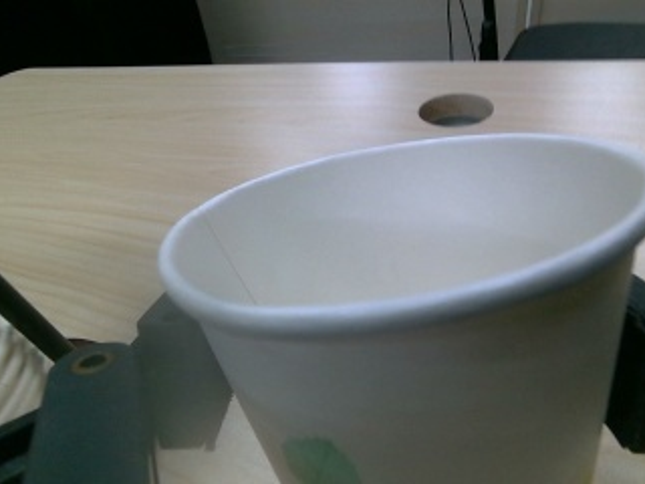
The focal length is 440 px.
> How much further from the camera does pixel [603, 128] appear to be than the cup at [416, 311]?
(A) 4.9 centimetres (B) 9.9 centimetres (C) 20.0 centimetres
(C)
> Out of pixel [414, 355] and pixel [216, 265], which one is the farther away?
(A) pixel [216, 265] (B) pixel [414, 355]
(A)
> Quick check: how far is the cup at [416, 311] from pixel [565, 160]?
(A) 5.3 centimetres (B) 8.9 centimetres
(A)
